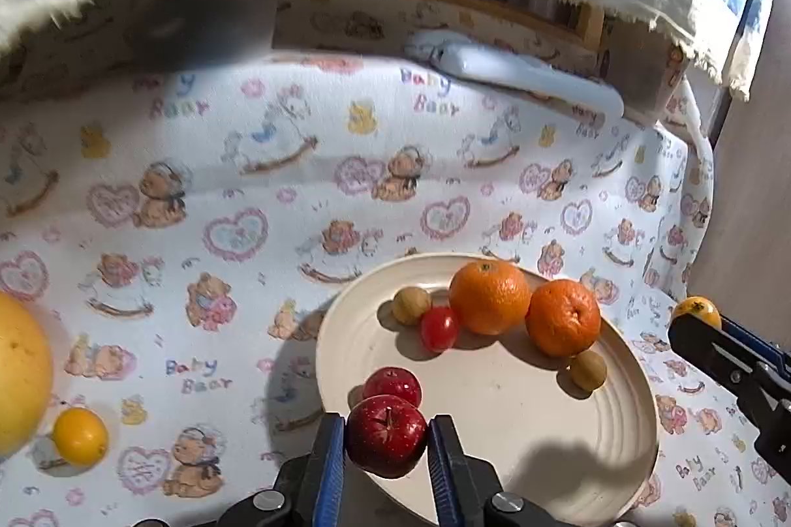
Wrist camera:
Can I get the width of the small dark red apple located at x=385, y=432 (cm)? A gripper closing on the small dark red apple located at x=385, y=432 needs an opening of about 2.5 cm.
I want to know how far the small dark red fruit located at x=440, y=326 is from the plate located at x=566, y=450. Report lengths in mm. The distance of the small dark red fruit located at x=440, y=326 from the plate located at x=566, y=450 is about 99 mm.
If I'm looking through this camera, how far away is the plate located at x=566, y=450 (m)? The camera is separated from the plate located at x=566, y=450 by 0.191 m.
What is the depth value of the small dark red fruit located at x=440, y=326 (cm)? The estimated depth of the small dark red fruit located at x=440, y=326 from the camera is 22.0 cm.
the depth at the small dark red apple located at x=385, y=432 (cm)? The depth of the small dark red apple located at x=385, y=432 is 11.4 cm.
